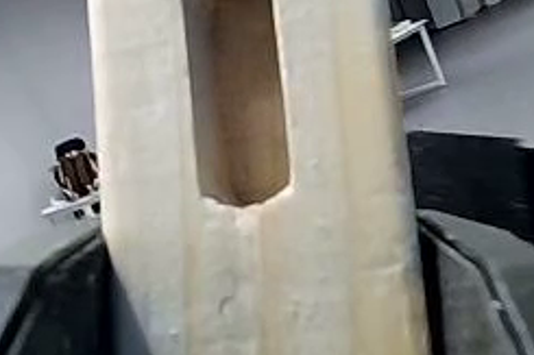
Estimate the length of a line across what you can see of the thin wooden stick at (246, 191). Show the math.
True span ≈ 3.9 cm
Endpoints: (102, 200), (407, 182)
Apparent span = sqrt((407 - 102)^2 + (200 - 182)^2) = 306 px
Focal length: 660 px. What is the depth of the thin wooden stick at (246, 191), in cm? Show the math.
Distance from the camera = focal length * true span / apparent span = 660 * 3.9 / 306 = 8.4 cm
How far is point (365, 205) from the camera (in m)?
0.08
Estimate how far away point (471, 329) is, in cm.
7.2
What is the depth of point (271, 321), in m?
0.08
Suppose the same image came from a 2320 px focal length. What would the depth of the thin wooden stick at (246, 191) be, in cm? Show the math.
Distance from the camera = focal length * true span / apparent span = 2320 * 3.9 / 306 = 29.6 cm
